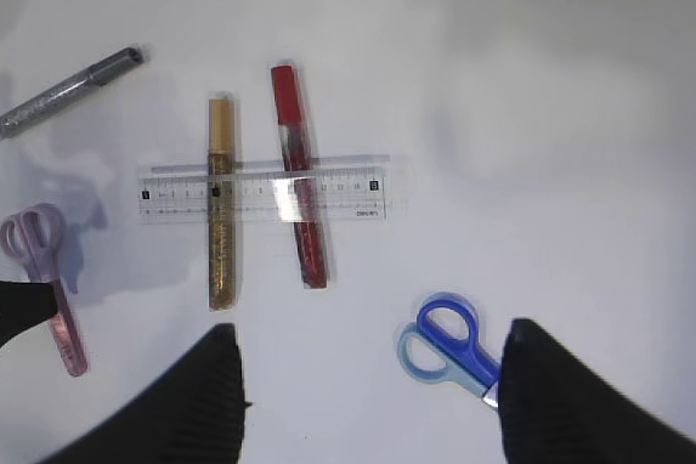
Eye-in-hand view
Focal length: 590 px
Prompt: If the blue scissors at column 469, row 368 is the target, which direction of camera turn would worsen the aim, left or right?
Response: Left

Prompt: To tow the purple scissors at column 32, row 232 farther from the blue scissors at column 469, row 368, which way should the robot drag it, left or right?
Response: Left

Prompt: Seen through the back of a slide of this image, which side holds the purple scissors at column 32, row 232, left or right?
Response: Right

